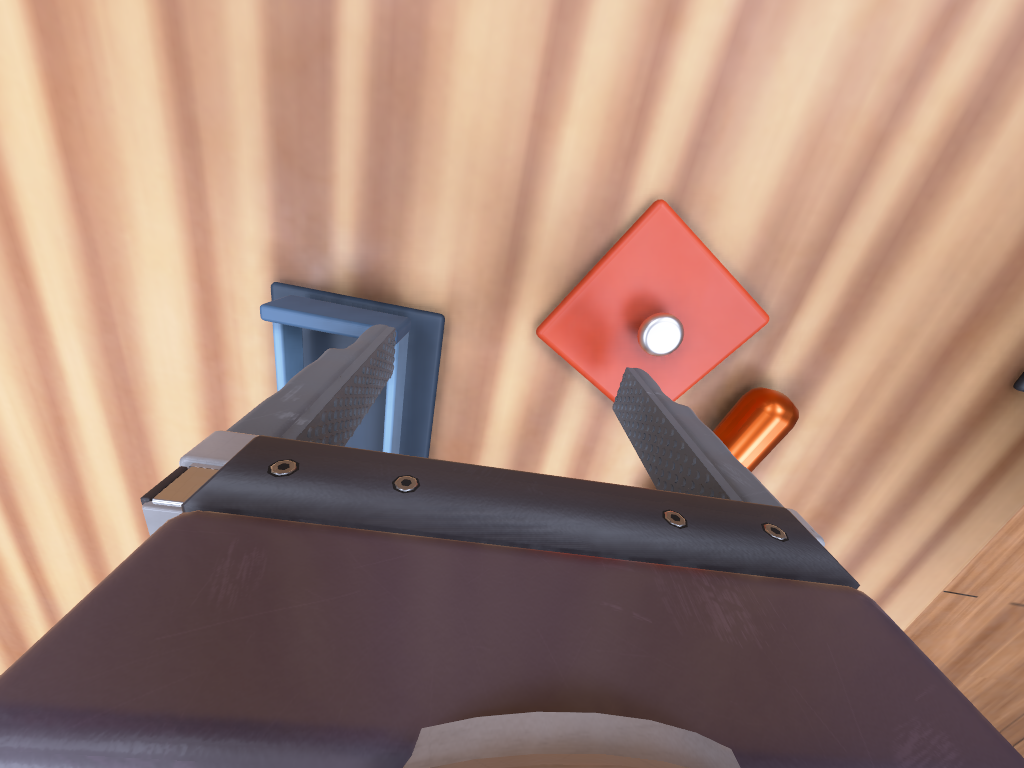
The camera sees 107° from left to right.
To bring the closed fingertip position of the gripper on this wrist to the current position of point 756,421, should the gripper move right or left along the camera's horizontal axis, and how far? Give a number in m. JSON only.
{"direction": "right", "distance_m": 0.133}

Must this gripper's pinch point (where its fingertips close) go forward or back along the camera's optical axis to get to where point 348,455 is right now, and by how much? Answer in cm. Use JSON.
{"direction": "back", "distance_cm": 11.5}

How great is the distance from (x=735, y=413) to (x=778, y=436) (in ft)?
0.076

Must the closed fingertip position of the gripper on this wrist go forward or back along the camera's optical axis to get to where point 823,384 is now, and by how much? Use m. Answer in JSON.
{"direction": "forward", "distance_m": 0.035}

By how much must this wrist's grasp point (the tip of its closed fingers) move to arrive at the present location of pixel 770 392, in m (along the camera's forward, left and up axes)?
(0.021, -0.142, -0.011)

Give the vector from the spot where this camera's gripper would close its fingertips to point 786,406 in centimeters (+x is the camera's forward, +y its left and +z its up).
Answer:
(1.5, -14.6, -1.9)

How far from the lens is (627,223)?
0.190 m

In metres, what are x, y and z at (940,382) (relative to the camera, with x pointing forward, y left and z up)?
(0.218, -0.246, 0.001)

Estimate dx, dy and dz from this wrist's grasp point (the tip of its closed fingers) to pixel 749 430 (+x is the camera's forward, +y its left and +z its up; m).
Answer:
(0.021, -0.130, -0.032)

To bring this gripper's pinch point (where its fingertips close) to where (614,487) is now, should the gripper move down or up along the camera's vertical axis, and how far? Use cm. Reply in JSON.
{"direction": "down", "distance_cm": 2.8}

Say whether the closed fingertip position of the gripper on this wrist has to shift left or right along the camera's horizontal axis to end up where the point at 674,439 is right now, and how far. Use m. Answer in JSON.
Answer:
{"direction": "right", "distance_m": 0.058}

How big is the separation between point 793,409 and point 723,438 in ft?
0.121

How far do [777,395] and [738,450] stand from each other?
0.118ft

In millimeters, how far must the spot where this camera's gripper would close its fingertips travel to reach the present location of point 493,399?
50

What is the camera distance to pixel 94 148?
18.5 centimetres

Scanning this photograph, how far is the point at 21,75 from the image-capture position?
17.4cm

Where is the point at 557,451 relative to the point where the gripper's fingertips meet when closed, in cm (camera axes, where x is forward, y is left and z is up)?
(6.0, -3.0, -5.0)

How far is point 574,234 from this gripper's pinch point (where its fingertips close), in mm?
77

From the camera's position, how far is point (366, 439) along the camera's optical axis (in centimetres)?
24.0

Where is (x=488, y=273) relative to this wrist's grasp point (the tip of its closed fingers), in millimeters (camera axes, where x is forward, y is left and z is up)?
(16, 11, 52)
